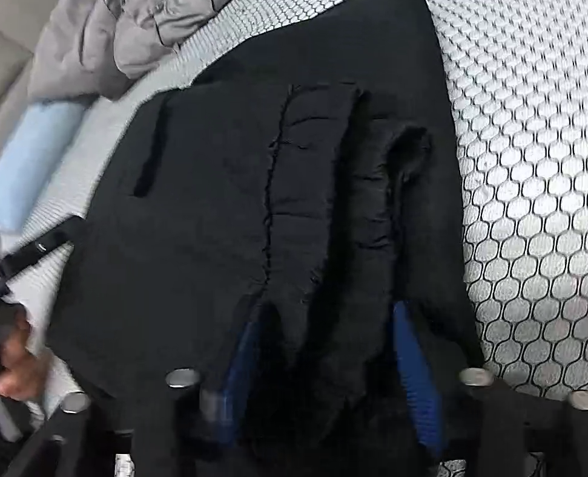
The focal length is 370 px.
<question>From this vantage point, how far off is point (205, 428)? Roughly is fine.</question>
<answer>roughly 7 centimetres</answer>
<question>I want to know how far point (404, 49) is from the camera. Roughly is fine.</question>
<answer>roughly 19 centimetres</answer>
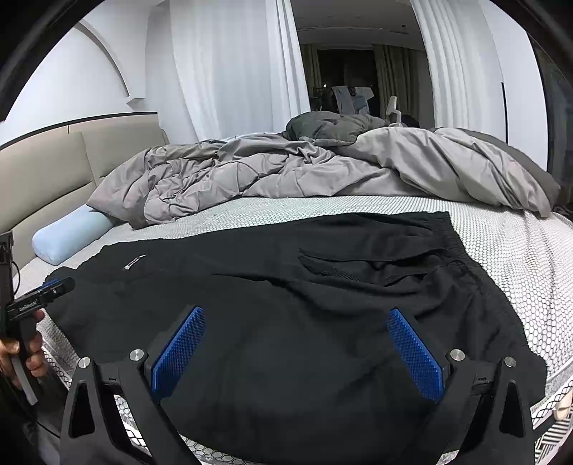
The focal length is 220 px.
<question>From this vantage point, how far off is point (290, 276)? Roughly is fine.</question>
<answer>roughly 27 centimetres</answer>
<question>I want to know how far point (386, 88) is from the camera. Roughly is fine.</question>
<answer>roughly 300 centimetres</answer>
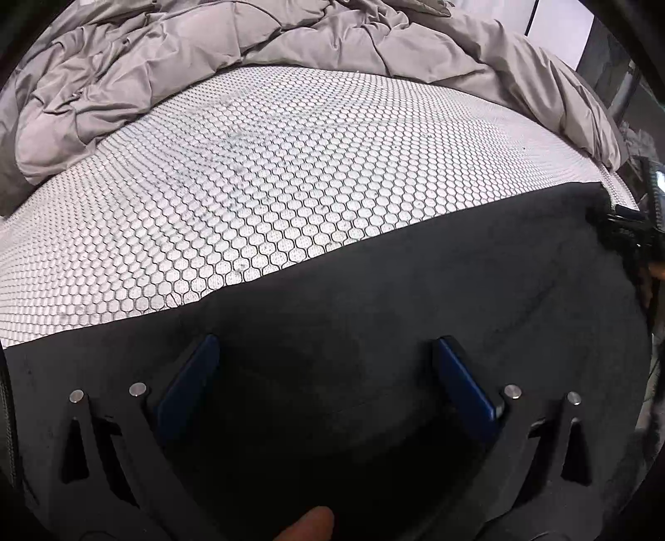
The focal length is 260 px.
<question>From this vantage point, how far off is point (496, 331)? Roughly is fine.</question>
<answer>roughly 13 centimetres</answer>
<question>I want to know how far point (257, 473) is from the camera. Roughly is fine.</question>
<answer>roughly 8 centimetres</answer>
